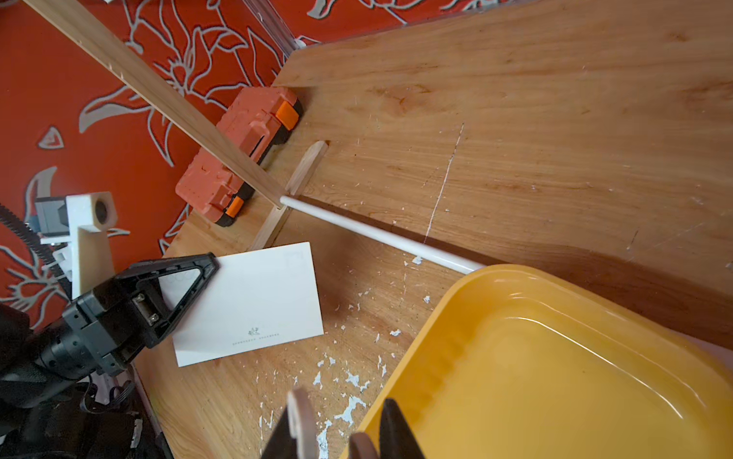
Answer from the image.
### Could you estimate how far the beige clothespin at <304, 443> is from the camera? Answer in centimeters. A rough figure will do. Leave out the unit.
8

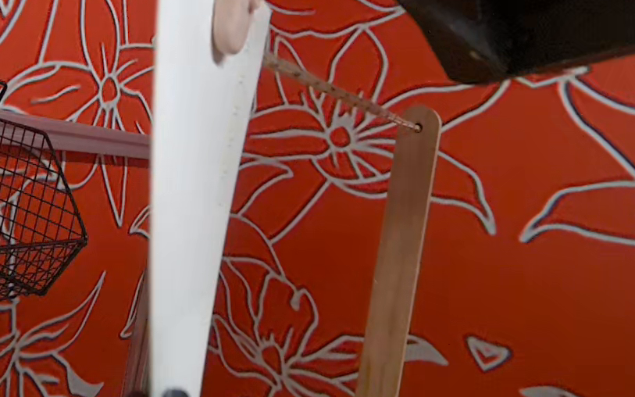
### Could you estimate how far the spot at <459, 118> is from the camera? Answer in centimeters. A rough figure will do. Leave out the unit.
71

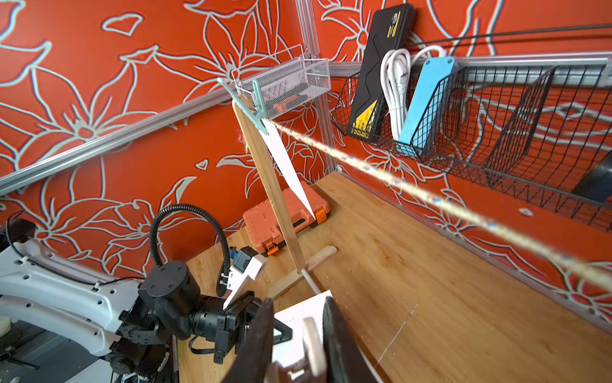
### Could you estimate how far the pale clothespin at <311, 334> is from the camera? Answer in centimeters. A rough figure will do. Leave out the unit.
8

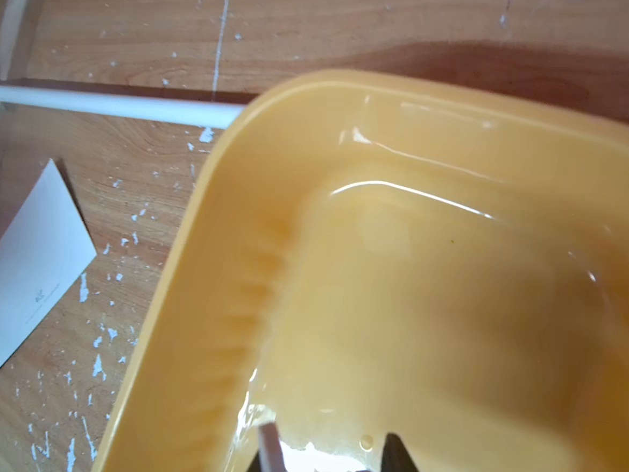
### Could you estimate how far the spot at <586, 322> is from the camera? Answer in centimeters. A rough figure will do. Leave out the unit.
13

